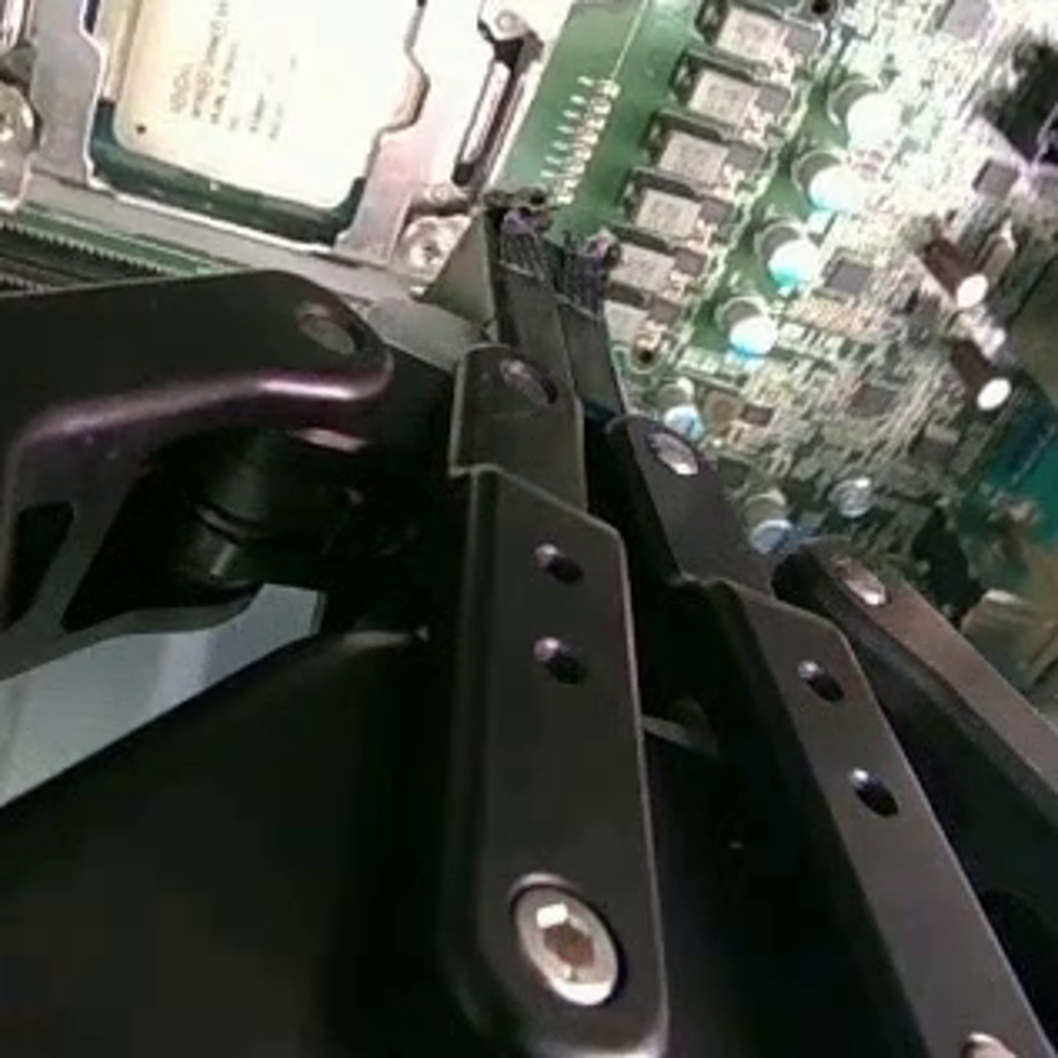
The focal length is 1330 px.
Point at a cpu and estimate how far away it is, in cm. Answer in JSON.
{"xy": [265, 18], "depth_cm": 19.3}
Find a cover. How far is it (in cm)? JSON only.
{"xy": [485, 68], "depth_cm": 19.9}
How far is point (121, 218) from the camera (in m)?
0.217
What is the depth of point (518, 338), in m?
0.141
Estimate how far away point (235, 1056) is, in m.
0.060
